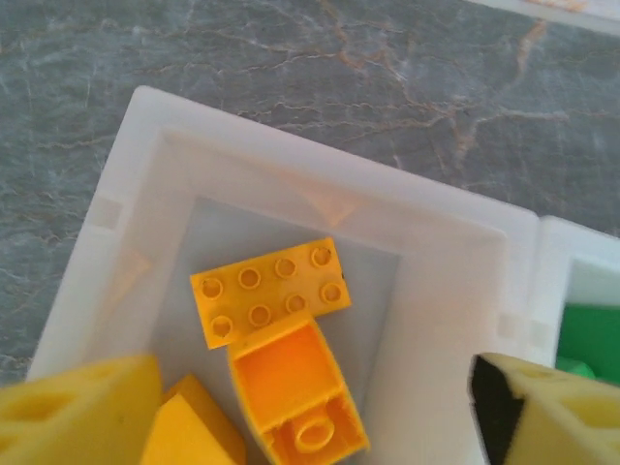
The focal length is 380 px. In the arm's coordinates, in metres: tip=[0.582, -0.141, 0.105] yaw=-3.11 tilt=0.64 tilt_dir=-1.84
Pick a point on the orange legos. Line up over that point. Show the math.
Orange legos: at (271, 291)
Going straight down, the gripper lands at: (288, 352)
Error right in the image ≈ -0.003 m
Error up in the image ≈ 0.021 m
Image right, in the arm's axes = (cos(yaw), sin(yaw)) = (cos(-3.11), sin(-3.11)) = (-1.000, -0.032)
Image up, in the arm's axes = (-sin(yaw), cos(yaw)) = (0.032, -1.000)
Move = error right · image right + error up · image up = -0.003 · (-1.000, -0.032) + 0.021 · (0.032, -1.000) = (0.004, -0.021) m
Target = tip + move = (0.582, -0.141) + (0.004, -0.021) = (0.586, -0.162) m
Length of the move = √(0.004² + (-0.021)²) = 0.021 m
Lined up already (within 0.02 m)? 0.021 ≥ 0.02, so no
